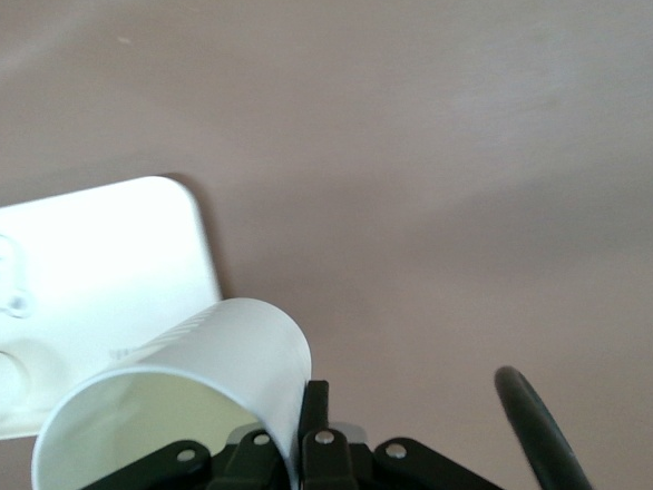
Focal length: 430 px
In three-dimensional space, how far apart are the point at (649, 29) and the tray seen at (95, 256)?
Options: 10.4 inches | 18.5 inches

18.5 inches

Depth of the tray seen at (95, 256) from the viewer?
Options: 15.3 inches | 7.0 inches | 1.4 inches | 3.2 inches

15.3 inches

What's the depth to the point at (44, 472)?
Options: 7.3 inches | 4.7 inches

4.7 inches

